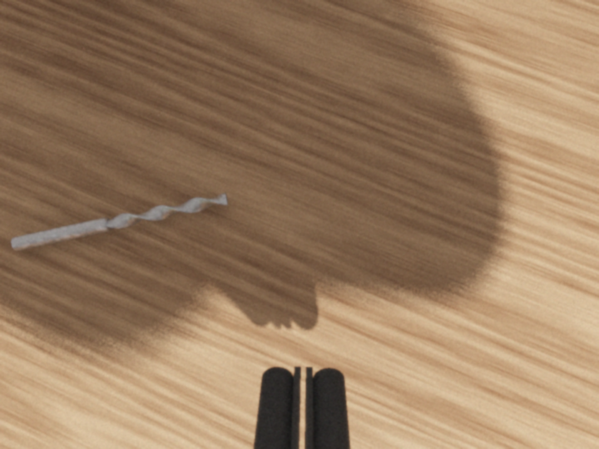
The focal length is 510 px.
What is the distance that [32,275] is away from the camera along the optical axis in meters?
0.137

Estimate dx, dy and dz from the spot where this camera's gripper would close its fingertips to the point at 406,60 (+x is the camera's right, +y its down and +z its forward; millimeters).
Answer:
(29, -80, 29)

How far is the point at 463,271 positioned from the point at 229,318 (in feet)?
0.200

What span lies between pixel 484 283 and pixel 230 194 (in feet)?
0.228

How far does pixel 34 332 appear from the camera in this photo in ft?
0.439

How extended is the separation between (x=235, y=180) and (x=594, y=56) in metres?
0.102

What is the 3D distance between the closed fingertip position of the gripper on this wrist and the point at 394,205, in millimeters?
51

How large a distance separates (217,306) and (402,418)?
0.176ft

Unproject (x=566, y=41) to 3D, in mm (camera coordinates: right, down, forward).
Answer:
(72, -50, 138)

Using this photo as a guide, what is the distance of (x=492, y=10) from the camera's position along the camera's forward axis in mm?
141

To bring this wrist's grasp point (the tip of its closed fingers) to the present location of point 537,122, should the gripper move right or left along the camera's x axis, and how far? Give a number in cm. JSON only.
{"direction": "right", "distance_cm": 6.2}

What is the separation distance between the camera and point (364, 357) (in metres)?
0.128

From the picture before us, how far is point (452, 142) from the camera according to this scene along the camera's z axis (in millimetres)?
135

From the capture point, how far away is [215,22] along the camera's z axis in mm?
146

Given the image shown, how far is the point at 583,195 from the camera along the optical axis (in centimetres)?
13.1

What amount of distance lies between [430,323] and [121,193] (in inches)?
3.48

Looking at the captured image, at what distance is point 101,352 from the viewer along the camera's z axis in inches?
5.19

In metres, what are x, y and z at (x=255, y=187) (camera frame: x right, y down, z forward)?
(-0.012, -0.010, 0.137)

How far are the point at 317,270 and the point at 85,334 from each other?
0.206ft

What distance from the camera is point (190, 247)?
135 mm

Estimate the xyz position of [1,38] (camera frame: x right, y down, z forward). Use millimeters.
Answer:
(-87, -54, 149)
